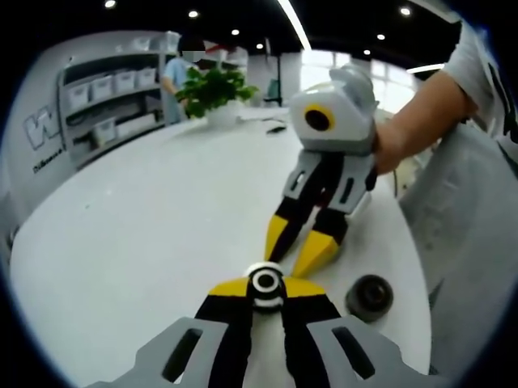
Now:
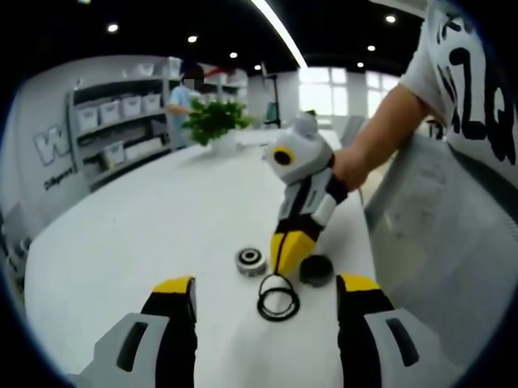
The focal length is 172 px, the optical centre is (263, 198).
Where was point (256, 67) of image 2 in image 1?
[258, 46]
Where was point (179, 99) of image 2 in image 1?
[175, 71]
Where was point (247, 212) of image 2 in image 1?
[255, 201]
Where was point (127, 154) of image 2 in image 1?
[118, 131]
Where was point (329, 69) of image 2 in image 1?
[334, 54]
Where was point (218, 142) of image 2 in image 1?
[215, 114]
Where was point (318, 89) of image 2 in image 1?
[321, 72]
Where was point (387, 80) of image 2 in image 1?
[393, 71]
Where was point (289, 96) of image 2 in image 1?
[290, 76]
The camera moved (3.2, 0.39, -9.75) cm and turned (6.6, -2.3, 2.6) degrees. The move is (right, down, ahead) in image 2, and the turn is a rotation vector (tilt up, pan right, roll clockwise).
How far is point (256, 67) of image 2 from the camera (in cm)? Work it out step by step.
Same point in image 1: (258, 46)
Lens distortion: too large to triangulate
Depth ≈ 421.1 cm
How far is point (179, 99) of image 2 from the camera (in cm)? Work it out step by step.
Same point in image 1: (175, 71)
Lens distortion: too large to triangulate
Depth ≈ 138.6 cm
